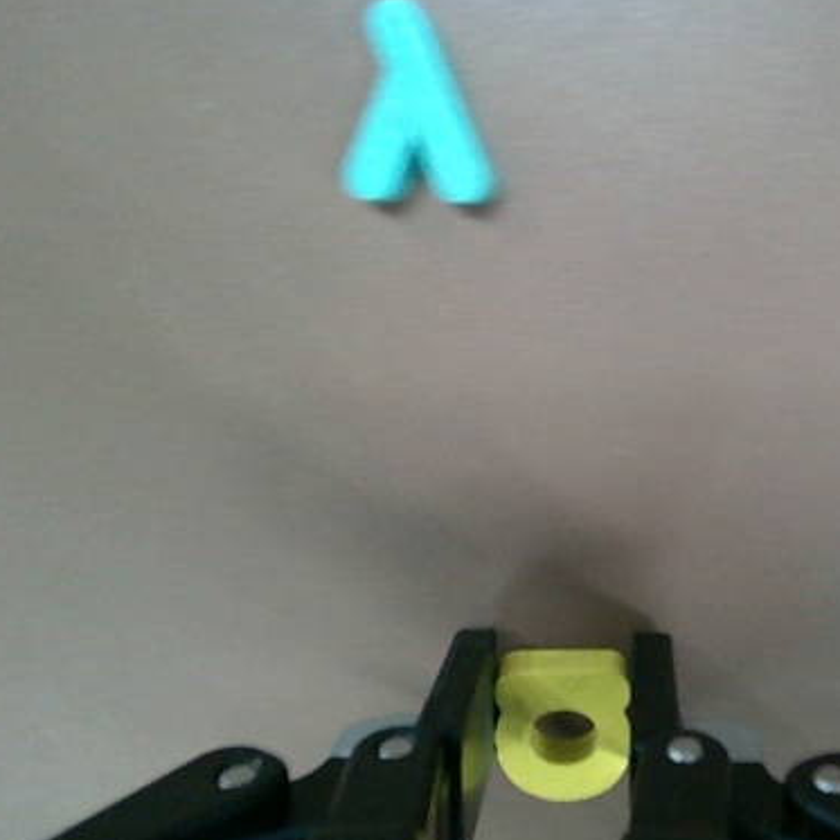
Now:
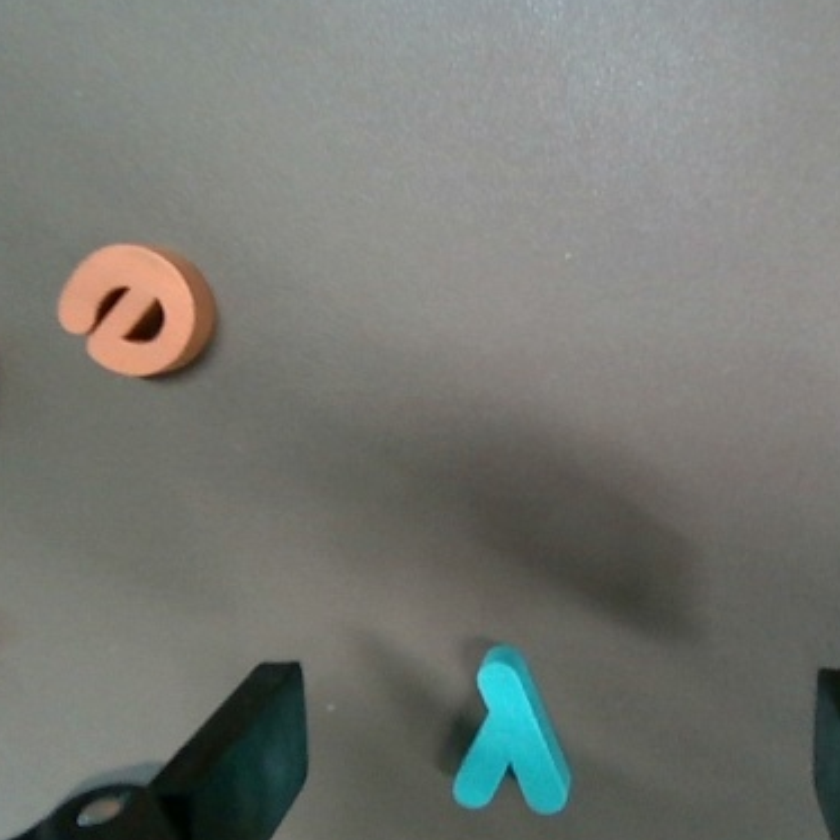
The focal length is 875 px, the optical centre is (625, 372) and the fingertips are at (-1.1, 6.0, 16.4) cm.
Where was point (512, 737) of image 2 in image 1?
[408, 94]
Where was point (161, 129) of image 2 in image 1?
out of view
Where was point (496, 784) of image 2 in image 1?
[396, 167]
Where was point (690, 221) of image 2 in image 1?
out of view
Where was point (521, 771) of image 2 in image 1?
[423, 145]
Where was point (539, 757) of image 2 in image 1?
[443, 127]
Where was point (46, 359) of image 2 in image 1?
out of view
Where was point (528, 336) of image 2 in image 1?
out of view
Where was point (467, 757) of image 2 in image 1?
[357, 127]
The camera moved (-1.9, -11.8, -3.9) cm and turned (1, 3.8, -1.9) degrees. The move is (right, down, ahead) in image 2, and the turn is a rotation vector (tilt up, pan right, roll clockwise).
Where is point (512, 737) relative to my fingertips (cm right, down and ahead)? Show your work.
In image 1: (408, 94)
Lens distortion: small
Corrected for the turn = (408, 94) rotated by (-1, -3.8, 1.9) degrees = (356, 98)
Shift in y = 98 - 737 = -639 px
Pixels from centre = 98 - 372 = -274 px
Depth = (focal length × move down - pixels from centre × move ahead) / shift = (875 × (-11.8) - (-274) × (-3.9)) / (-639) = (-10325 - 1068.6) / (-639) = -11393.6 / (-639) = 17.8 cm
Right of the camera = (x - centre x) × depth / focal length = (512 - 625) × 17.8 / 875 = -2.3 cm
Down from the camera = (y - centre y) × depth / focal length = (737 - 372) × 17.8 / 875 = 7.4 cm
Offset = (right, down, depth) - fingertips = (-2.3, 7.4, 17.8) - (-1.1, 6.0, 16.4) = (-1.2, 1.4, 1.4) cm
If I closed now, would that point be between the fingertips? maybe
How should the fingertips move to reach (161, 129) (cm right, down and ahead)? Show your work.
In image 1: out of view, so can't triangulate
Depth by eye ≈ 17.1 cm
Right of the camera = (x - centre x) × depth / focal length = (161 - 625) × 17.1 / 875 = -9.1 cm
Down from the camera = (y - centre y) × depth / focal length = (129 - 372) × 17.1 / 875 = -4.7 cm
Offset = (right, down, depth) - fingertips = (-9.1, -4.7, 17.1) - (-1.1, 6.0, 16.4) = (-8.0, -10.7, 0.7) cm
If I closed now, would that point be between the fingertips? no
